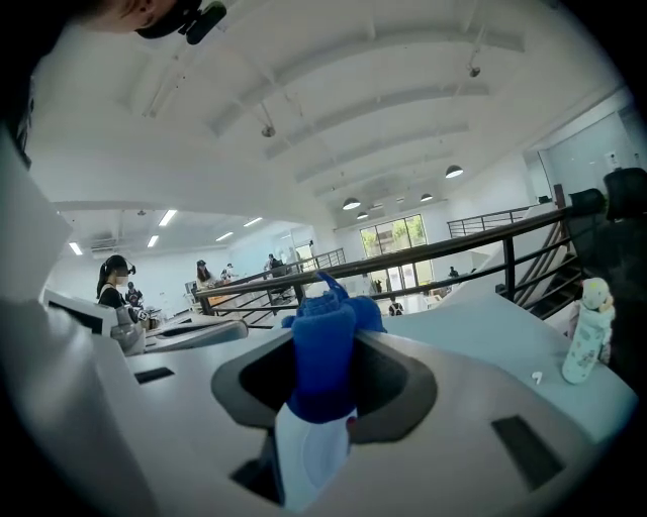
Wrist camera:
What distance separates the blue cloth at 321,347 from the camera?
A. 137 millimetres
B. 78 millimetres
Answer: B
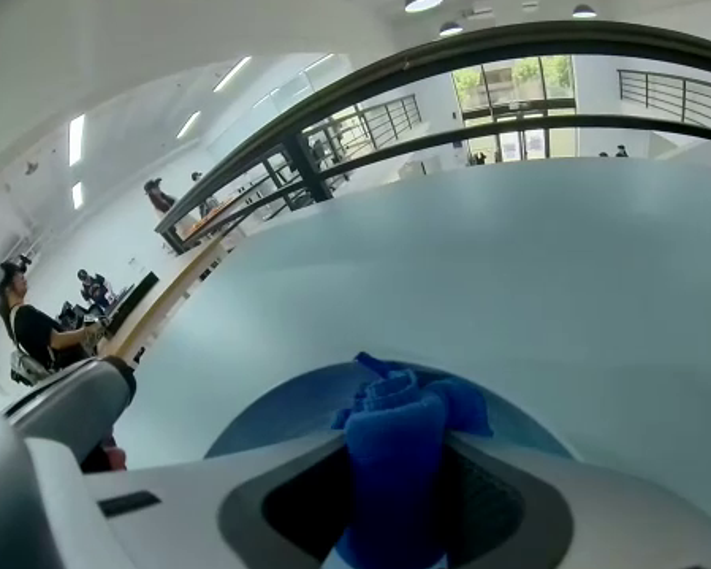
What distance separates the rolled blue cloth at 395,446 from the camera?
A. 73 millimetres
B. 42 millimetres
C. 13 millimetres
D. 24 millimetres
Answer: A
